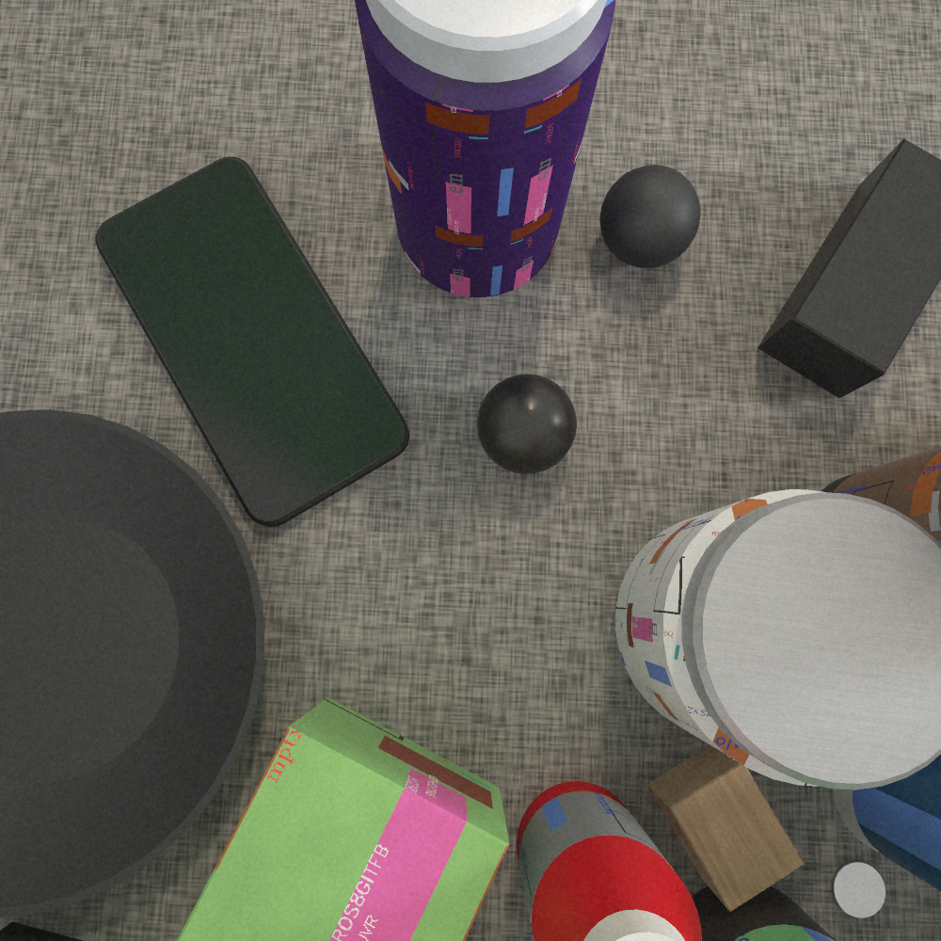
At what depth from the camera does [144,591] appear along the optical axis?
0.296 m

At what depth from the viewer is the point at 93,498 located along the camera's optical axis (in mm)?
298

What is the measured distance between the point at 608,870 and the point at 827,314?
209 millimetres

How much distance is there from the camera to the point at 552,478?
309 millimetres

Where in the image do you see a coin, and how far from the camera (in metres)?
(858, 889), 0.282 metres

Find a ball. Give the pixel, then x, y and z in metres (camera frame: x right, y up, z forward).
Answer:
[526,423], at (0.020, 0.017, 0.273)

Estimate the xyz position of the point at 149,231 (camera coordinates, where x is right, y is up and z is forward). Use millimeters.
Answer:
(-135, 101, 316)

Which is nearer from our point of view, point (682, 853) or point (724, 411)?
point (682, 853)

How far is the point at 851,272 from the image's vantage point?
286 millimetres

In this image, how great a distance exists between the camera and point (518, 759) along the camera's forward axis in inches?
11.43

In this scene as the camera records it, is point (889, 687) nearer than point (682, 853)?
Yes

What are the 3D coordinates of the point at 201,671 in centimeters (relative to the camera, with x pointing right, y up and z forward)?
(-10.2, -7.6, 28.6)

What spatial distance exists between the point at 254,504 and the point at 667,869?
192 millimetres

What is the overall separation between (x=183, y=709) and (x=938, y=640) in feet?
0.828

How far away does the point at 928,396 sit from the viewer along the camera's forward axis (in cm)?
31.5

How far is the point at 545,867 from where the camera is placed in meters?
0.224

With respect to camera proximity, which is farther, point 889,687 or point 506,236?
point 506,236

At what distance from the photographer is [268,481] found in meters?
0.299

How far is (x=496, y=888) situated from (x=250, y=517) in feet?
0.557
